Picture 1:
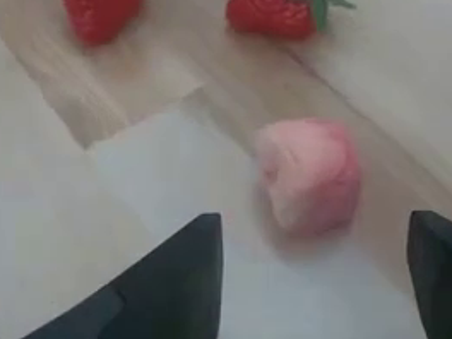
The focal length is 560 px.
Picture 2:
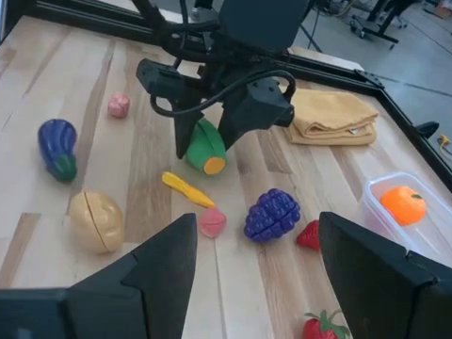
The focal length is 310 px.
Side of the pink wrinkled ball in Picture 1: right.
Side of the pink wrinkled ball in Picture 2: left.
